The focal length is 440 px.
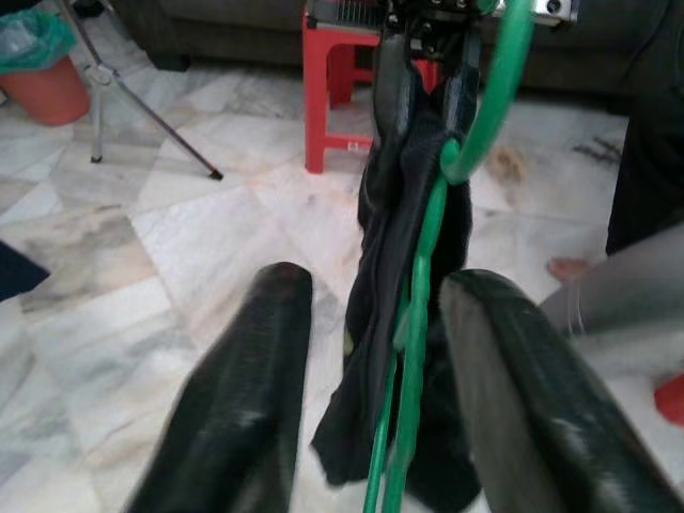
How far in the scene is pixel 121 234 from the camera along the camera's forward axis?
1.132 meters

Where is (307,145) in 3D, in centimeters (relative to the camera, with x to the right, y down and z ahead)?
(-11.1, -29.9, 117.8)

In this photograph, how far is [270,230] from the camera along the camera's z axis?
112.0 cm

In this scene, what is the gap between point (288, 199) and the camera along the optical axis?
46.46 inches

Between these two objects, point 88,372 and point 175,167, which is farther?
point 175,167

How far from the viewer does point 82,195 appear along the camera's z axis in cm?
122.8

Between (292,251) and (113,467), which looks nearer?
(113,467)

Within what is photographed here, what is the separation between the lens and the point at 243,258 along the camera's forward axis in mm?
1071

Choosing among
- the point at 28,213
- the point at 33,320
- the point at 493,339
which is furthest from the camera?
the point at 28,213

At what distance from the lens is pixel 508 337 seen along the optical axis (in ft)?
0.225

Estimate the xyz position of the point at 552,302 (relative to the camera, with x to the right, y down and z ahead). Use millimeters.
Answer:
(220, 51, 463)

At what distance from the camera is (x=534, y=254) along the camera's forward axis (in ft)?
3.406

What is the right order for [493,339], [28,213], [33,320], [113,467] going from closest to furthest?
[493,339], [113,467], [33,320], [28,213]

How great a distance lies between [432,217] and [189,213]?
114.5 cm

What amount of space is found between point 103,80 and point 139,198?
317 mm

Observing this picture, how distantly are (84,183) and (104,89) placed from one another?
0.298 metres

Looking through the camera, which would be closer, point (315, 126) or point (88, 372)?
point (88, 372)

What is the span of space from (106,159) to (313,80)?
0.733 metres

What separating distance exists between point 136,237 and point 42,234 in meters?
0.267

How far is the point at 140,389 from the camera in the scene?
892 millimetres

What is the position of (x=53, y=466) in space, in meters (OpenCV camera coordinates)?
(-0.564, 0.405, 0.820)

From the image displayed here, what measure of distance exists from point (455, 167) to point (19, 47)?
1.664m

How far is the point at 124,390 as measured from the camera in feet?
2.928
